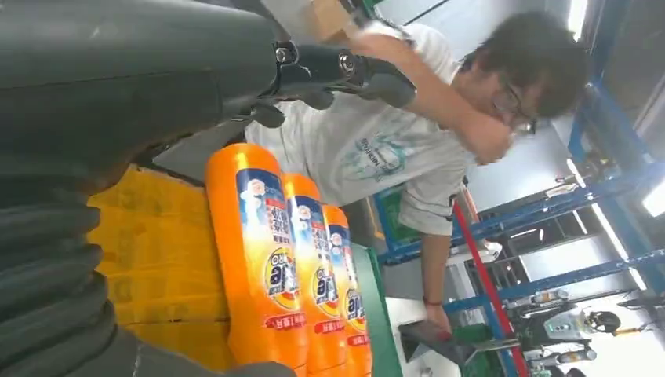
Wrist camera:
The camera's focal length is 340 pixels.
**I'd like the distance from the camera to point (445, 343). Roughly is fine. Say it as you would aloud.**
Seventy-six centimetres

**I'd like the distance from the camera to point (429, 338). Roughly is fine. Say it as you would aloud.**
Seventy-five centimetres

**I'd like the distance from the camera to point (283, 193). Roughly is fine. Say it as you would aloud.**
Forty-three centimetres

